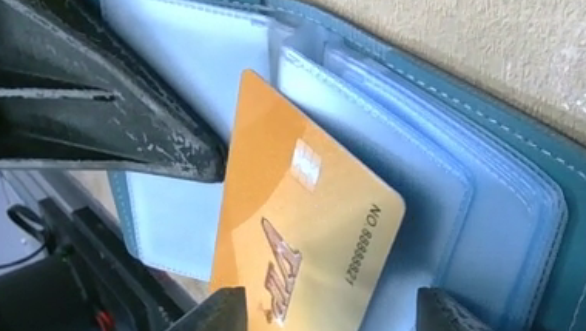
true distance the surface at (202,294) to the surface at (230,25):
18 cm
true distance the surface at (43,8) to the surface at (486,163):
12 cm
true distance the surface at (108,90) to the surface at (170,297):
21 cm
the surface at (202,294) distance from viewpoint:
31 cm
